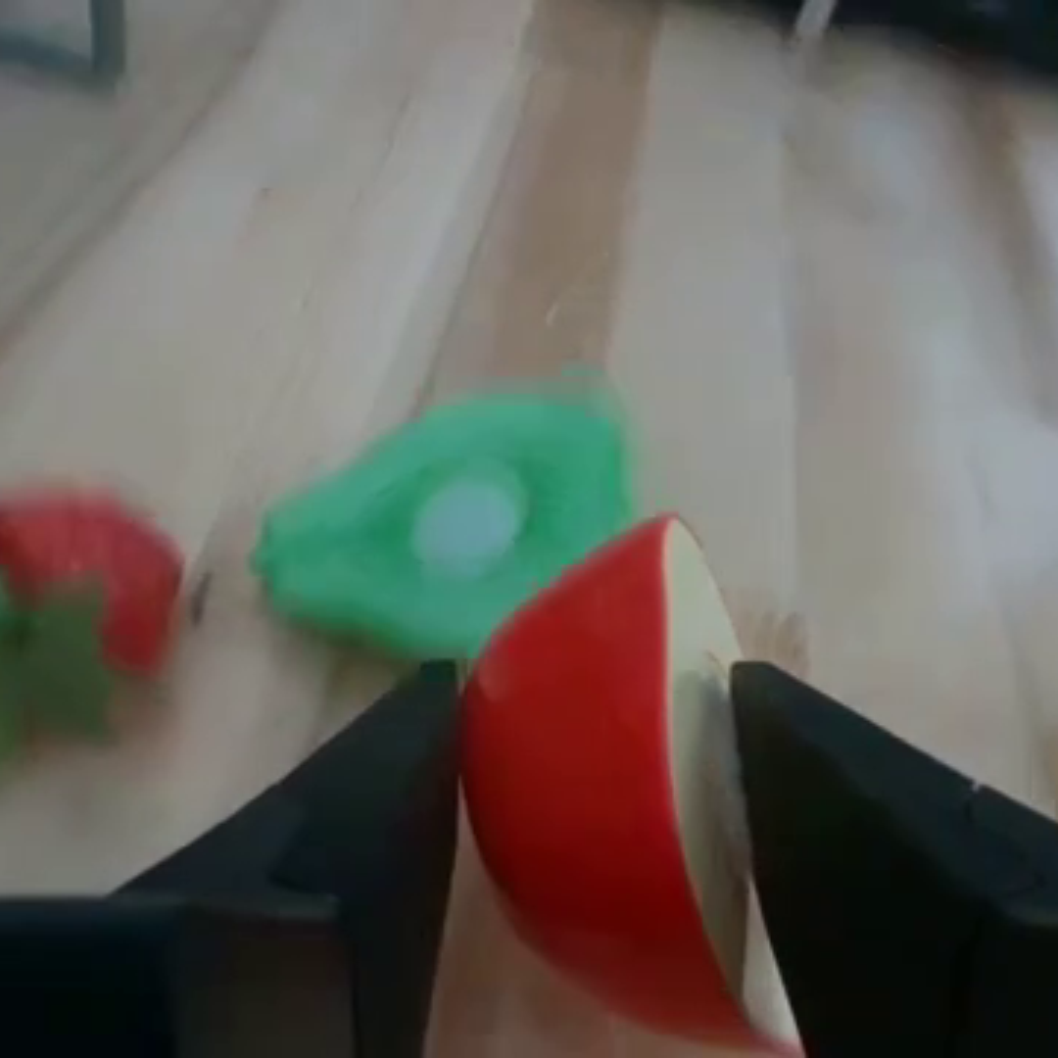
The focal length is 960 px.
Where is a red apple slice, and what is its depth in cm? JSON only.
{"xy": [603, 771], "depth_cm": 8.5}
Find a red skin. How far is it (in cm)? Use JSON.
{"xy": [489, 771], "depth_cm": 9.2}
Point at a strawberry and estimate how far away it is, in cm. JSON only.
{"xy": [60, 589], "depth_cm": 12.1}
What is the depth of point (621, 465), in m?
0.150
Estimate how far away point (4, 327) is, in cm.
18.3
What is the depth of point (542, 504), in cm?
14.6
